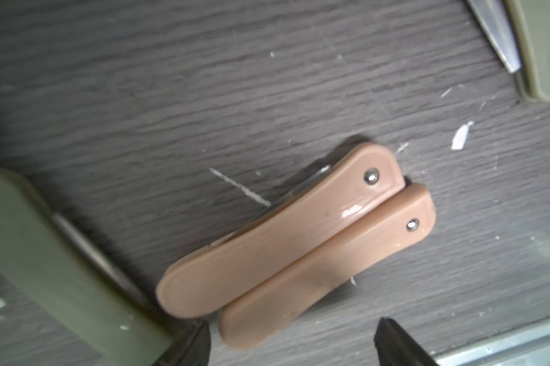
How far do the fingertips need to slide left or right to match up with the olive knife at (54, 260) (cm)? 8 centimeters to the left
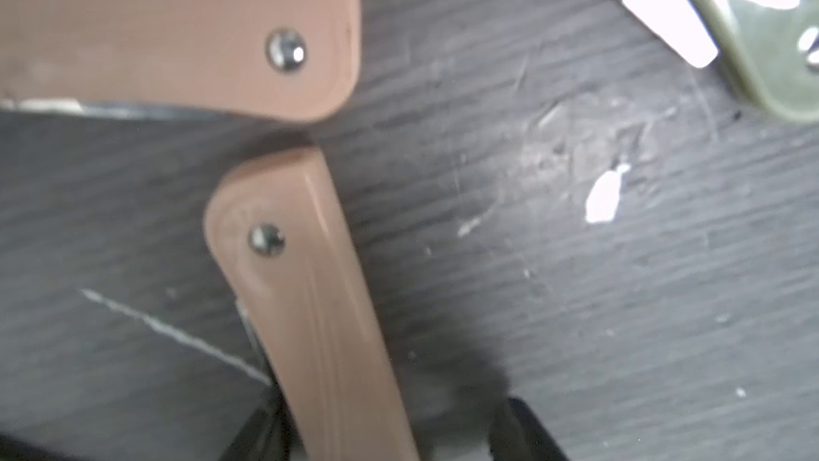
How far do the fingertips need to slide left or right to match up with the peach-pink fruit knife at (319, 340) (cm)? 1 centimeter to the left
